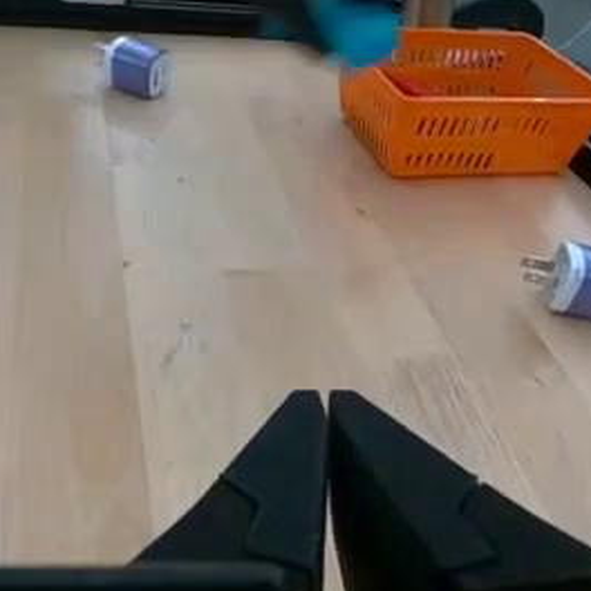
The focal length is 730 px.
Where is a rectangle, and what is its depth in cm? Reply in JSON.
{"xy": [357, 27], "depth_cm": 34.3}
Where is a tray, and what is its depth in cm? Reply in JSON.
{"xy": [473, 101], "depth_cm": 40.8}
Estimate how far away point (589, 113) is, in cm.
43.4
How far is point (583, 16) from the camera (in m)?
3.46
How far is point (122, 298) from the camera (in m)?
0.32
